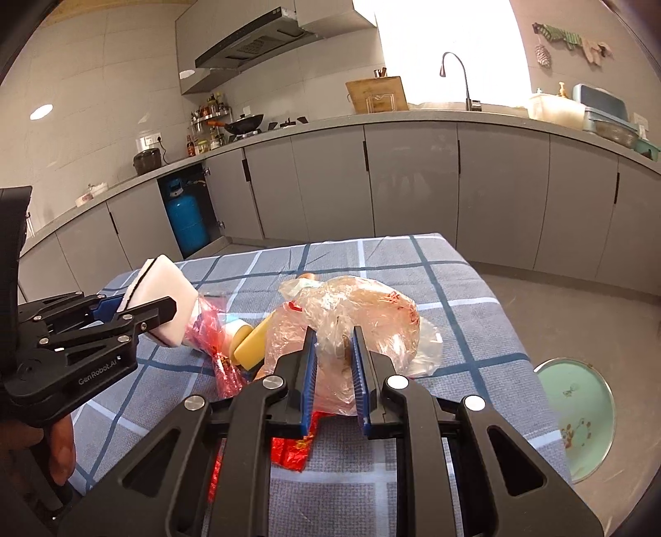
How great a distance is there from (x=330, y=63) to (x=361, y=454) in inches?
78.83

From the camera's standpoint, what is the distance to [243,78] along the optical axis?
168.5cm

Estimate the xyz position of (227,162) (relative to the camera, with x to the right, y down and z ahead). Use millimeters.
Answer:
(-707, -745, 1519)

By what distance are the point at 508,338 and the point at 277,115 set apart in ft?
7.012

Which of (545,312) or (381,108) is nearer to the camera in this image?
(545,312)

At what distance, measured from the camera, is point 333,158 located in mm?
1189

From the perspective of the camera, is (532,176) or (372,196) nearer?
(532,176)

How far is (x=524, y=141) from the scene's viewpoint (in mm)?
706

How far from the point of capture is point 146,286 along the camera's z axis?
150 millimetres

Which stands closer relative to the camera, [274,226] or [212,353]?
[212,353]

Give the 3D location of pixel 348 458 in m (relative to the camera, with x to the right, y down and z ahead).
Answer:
(0.015, 0.153, 0.168)

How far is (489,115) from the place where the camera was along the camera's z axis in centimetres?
72.4

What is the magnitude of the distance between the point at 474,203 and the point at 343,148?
2.173 feet

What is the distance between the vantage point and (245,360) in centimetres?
23.9

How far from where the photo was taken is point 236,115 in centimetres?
193.5

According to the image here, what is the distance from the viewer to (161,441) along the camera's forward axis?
0.147 ft

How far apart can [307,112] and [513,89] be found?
1454 millimetres
